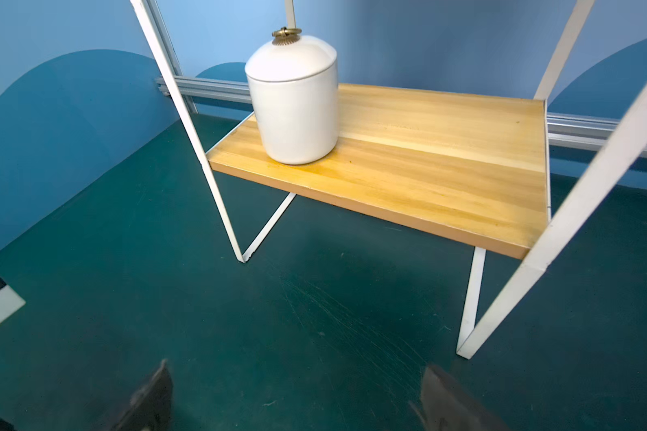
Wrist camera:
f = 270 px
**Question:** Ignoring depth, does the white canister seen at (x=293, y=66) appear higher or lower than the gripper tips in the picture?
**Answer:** Higher

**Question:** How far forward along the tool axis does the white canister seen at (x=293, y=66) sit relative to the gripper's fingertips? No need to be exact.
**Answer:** Around 7 inches

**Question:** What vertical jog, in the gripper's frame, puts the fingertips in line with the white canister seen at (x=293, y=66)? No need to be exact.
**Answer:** Up 4 inches

